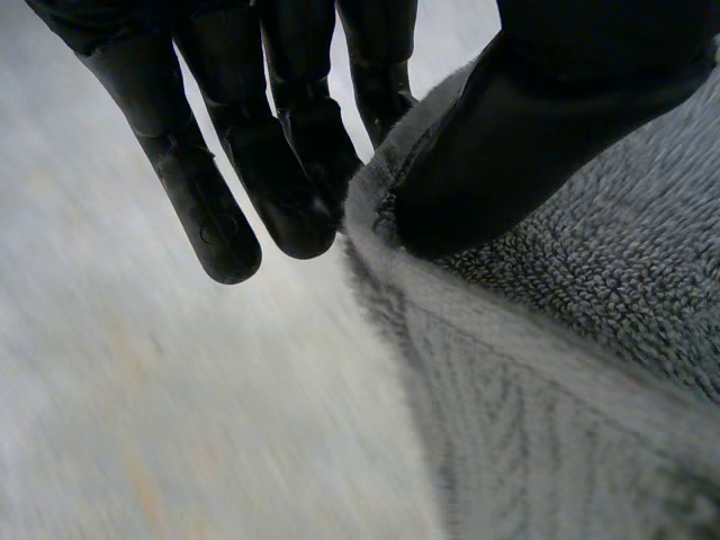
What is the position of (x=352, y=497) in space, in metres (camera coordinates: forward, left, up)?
(0.443, 0.008, -0.226)

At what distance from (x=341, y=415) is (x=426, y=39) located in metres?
0.692

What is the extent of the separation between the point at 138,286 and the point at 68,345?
0.107m

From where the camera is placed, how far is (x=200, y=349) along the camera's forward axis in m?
0.532

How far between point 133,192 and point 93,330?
0.743 feet

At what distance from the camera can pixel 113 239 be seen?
2.042 feet

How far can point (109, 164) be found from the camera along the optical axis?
698mm

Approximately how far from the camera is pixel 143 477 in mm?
458

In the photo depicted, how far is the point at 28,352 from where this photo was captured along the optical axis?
53.5 centimetres

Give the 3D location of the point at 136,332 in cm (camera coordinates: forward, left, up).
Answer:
(54.7, 27.9, -7.3)

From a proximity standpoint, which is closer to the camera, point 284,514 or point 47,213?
point 284,514

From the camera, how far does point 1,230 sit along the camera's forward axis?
0.631 m

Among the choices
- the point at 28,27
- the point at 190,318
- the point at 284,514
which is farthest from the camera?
the point at 28,27

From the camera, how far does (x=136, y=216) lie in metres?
0.644

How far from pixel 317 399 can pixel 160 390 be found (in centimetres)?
18.3

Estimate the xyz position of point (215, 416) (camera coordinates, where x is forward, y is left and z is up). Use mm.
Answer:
(489, 162, -159)

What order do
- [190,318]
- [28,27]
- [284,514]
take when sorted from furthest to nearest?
1. [28,27]
2. [190,318]
3. [284,514]

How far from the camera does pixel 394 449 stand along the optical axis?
0.465 meters

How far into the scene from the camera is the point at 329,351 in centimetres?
52.7

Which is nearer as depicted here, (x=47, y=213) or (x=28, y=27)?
(x=47, y=213)

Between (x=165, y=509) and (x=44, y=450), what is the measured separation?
6.28 inches

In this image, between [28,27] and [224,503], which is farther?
[28,27]

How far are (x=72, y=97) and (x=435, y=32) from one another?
0.672m
